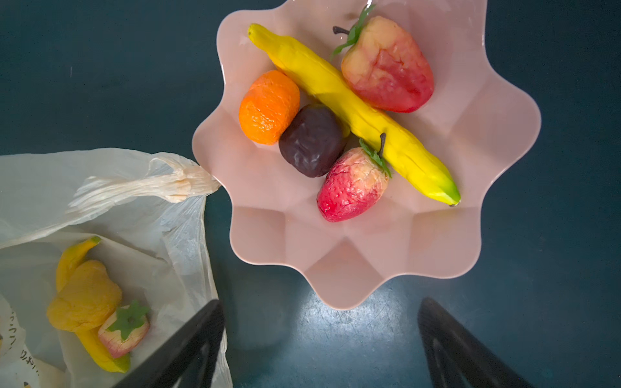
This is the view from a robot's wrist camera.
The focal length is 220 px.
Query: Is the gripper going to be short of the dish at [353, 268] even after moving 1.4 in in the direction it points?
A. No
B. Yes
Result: B.
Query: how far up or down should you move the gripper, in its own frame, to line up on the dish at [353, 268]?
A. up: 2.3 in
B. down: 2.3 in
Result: B.
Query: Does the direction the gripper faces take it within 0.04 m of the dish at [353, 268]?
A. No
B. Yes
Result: A.
